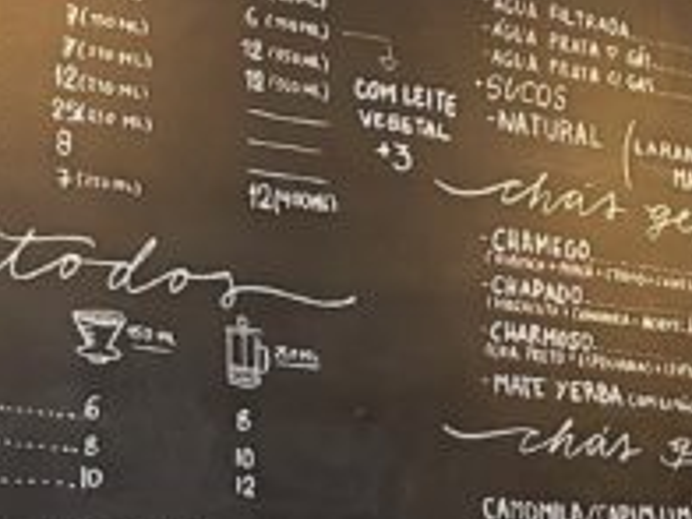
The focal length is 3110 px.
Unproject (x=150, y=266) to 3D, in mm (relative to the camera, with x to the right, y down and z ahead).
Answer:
(-305, 12, 4958)

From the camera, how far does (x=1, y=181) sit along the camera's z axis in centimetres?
482

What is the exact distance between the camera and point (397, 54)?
210 inches

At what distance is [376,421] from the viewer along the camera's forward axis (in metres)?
5.17

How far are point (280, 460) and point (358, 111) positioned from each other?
630 millimetres

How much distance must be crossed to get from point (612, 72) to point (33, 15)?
120 cm

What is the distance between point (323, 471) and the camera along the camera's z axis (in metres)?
5.09

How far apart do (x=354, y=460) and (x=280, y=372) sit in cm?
20

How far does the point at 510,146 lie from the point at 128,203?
80 centimetres

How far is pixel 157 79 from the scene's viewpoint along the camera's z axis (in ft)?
16.5

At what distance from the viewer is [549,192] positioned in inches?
216

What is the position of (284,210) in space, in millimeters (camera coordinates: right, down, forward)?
(-100, -80, 5134)

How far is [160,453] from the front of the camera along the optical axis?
4.91m

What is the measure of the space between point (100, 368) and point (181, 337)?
0.16 m

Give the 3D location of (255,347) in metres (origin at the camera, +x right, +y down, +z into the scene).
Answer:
(-0.14, 0.14, 5.05)

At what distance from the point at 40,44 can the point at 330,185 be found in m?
0.57

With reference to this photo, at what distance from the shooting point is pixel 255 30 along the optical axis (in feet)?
16.9

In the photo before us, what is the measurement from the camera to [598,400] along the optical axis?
5.46m
